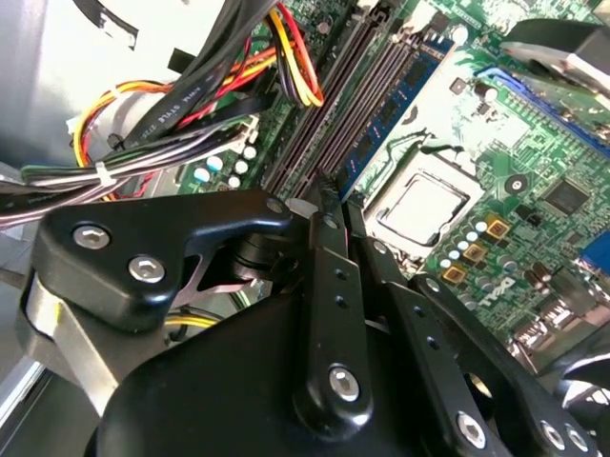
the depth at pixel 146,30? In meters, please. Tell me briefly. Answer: Maybe 0.122m.
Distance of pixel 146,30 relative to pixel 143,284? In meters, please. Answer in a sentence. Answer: It comes to 0.095m.
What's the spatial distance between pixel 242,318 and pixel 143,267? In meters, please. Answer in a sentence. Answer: It comes to 0.021m.
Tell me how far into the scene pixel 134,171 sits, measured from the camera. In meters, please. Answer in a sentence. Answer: Its depth is about 0.128m.
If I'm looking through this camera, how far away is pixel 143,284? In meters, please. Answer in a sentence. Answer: The depth is 0.067m.
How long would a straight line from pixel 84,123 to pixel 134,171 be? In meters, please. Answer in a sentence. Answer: It's about 0.071m.
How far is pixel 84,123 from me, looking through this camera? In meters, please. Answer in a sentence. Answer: It's roughly 0.175m from the lens.
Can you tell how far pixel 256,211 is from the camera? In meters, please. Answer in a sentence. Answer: I'd estimate 0.107m.
